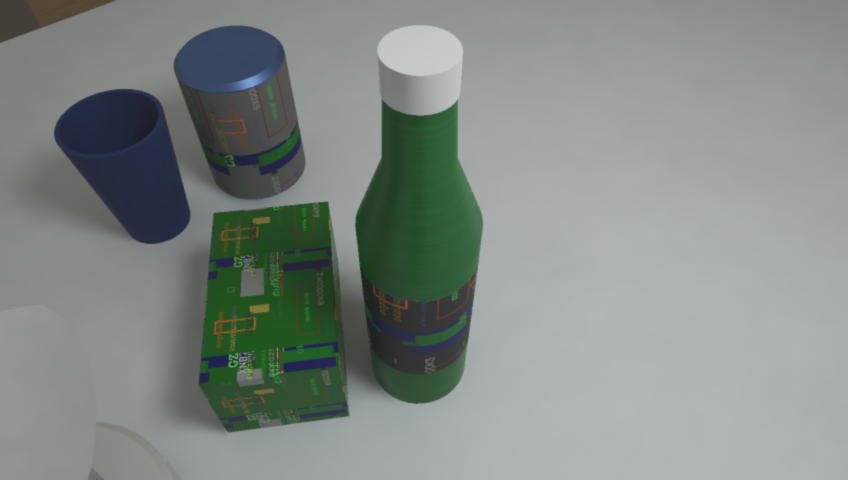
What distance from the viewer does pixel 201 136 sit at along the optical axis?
441mm

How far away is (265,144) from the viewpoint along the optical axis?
1.443ft

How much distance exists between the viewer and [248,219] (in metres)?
0.385

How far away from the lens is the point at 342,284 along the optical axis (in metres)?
0.434

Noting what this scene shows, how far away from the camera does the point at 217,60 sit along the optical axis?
0.412 metres

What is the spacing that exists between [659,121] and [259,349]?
0.400 metres

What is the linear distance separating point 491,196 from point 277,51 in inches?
7.53

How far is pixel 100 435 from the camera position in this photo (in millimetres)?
329

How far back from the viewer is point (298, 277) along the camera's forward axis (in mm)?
358

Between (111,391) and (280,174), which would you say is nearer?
(111,391)

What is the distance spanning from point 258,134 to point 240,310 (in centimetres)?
14.3

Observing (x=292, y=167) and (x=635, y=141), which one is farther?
(x=635, y=141)

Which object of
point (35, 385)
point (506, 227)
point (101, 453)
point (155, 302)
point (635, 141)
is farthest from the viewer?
point (635, 141)

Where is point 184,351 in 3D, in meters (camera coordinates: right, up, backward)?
(-0.155, -0.072, -0.400)

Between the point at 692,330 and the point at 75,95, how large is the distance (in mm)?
550

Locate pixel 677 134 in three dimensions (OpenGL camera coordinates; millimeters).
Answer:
(219, 91, -534)

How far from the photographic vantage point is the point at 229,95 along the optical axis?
1.311 feet
